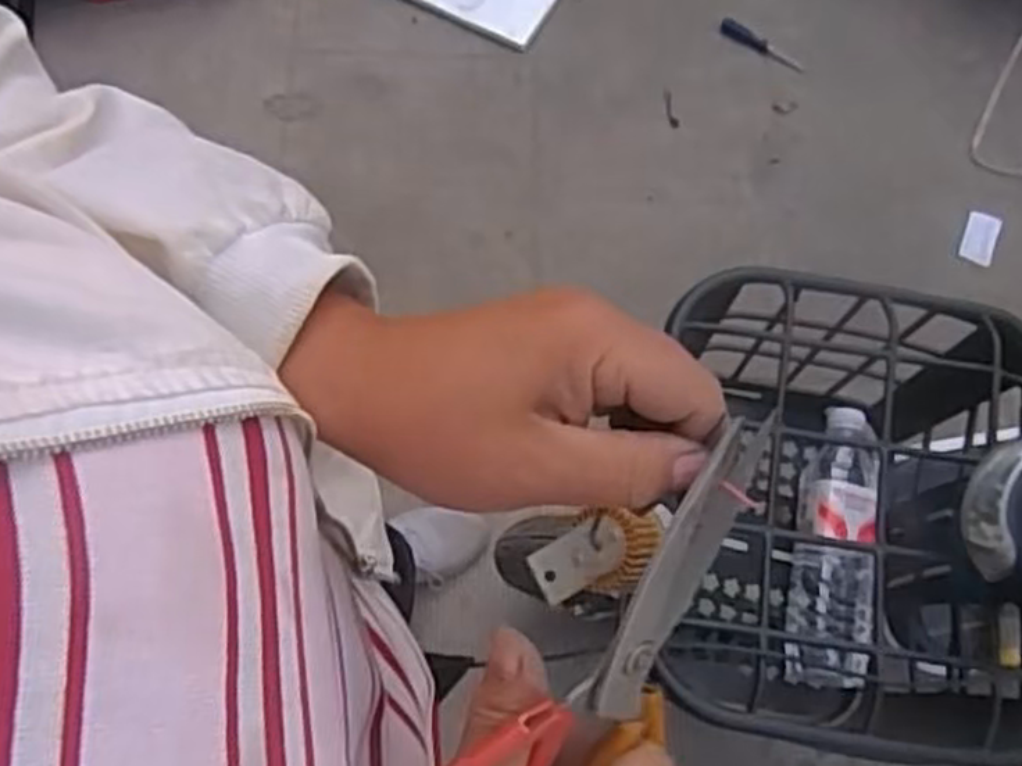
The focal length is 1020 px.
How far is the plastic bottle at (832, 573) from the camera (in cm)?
84.4
